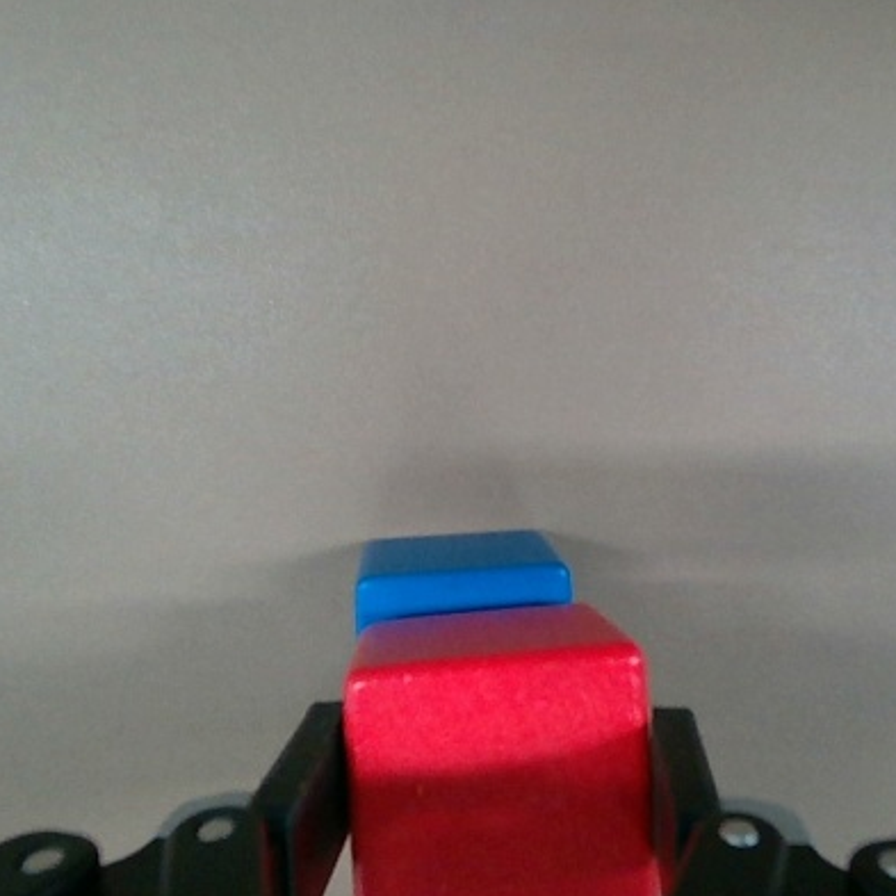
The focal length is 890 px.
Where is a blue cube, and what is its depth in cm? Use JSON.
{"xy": [463, 577], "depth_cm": 19.5}
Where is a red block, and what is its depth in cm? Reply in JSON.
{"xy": [498, 812], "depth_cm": 14.3}
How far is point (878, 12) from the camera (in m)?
0.258
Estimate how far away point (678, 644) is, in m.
0.261
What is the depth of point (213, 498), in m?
0.237
